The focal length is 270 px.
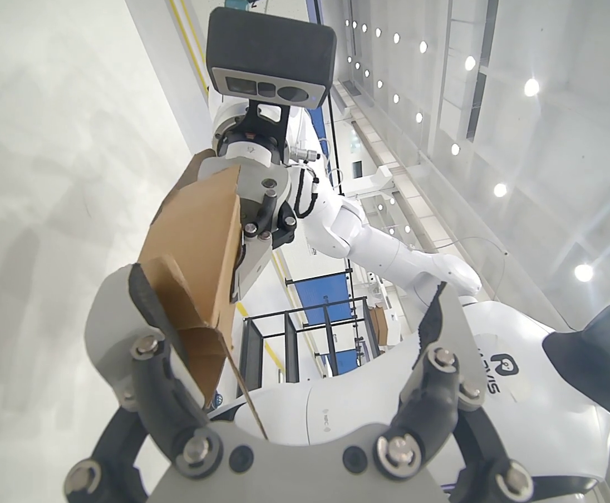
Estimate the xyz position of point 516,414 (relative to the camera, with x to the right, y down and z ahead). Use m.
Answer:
(0.271, 0.207, 0.312)

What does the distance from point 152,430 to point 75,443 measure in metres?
0.257

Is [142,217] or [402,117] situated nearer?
[142,217]

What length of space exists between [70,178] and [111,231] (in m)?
0.070

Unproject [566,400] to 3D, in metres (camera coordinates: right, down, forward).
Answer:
(0.348, 0.195, 0.317)

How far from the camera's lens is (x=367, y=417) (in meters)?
0.426

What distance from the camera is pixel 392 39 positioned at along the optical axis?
543.7 cm

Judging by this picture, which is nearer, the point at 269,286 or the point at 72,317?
the point at 72,317

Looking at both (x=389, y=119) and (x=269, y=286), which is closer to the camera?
(x=269, y=286)

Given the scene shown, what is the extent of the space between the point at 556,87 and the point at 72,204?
13.890 feet

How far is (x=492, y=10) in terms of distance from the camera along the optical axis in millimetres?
3315

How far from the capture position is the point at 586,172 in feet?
8.824

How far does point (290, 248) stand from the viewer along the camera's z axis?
3.992m

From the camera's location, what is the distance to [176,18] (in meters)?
2.193

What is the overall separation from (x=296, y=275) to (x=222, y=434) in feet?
13.141

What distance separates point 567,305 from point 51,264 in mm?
4750

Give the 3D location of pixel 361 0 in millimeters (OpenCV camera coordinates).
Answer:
(1196, -5319, 5704)

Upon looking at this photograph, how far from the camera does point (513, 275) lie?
3939 millimetres

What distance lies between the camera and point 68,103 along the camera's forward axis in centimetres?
28.3

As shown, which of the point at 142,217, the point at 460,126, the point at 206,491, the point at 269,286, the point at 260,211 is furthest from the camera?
the point at 460,126

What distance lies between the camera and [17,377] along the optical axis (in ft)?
0.579

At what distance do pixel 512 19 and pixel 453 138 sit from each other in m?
1.783

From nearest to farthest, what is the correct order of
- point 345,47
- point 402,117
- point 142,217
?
point 142,217 → point 402,117 → point 345,47
